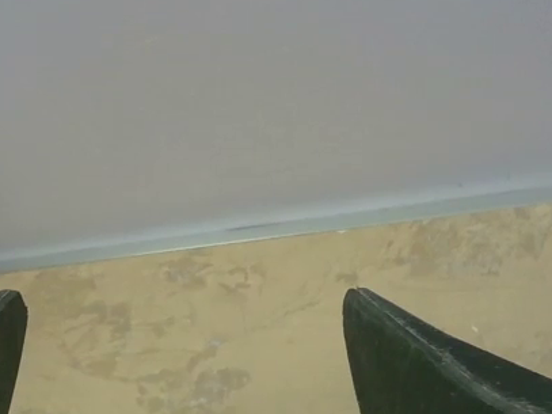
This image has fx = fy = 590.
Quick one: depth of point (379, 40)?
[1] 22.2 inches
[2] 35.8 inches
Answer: [1] 22.2 inches
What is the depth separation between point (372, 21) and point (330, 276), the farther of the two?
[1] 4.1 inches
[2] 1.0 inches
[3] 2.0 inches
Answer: [1] 4.1 inches
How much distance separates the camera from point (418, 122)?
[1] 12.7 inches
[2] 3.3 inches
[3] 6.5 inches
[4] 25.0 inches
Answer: [4] 25.0 inches
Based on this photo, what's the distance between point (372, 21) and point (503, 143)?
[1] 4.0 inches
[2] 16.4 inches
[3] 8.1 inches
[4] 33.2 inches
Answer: [3] 8.1 inches
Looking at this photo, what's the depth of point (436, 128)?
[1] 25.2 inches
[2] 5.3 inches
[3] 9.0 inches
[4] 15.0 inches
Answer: [1] 25.2 inches
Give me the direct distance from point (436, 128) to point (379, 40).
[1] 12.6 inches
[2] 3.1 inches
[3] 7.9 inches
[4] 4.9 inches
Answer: [4] 4.9 inches
